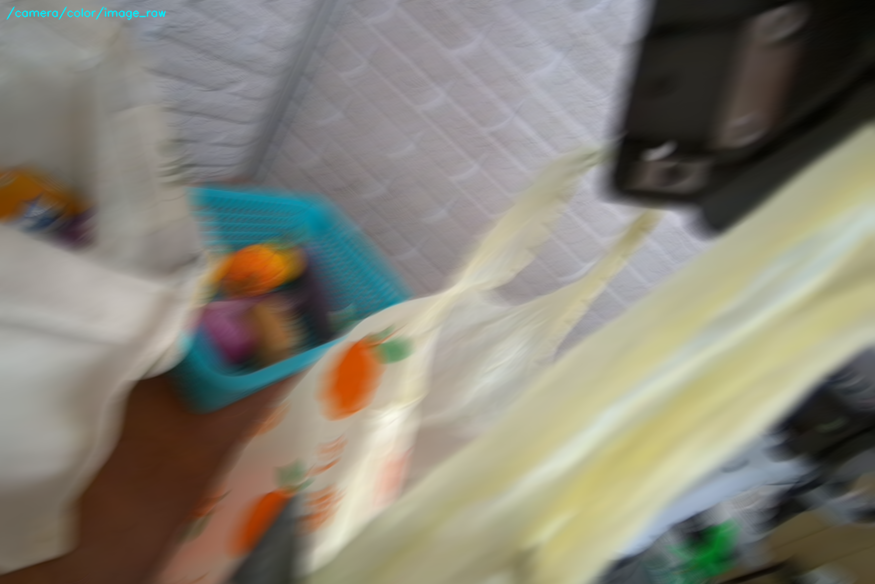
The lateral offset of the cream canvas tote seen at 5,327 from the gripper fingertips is 153 millimeters to the left.
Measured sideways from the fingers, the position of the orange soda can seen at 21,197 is 304 millimeters to the left.
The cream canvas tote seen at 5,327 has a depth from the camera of 141 millimeters.
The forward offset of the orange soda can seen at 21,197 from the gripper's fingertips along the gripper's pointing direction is 239 millimeters.
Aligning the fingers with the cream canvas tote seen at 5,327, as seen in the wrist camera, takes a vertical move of 16 millimeters up.
